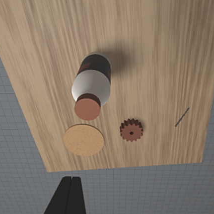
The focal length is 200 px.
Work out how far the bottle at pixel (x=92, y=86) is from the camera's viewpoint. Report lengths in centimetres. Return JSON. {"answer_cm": 24.1}
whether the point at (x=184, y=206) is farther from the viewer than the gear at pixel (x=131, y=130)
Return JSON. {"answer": true}
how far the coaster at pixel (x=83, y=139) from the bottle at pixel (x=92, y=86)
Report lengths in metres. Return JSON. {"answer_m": 0.223}
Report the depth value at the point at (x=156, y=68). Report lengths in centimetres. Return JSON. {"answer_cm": 35.3}
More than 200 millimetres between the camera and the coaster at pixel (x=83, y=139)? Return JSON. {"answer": true}
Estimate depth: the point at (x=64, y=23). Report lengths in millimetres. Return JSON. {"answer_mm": 318}
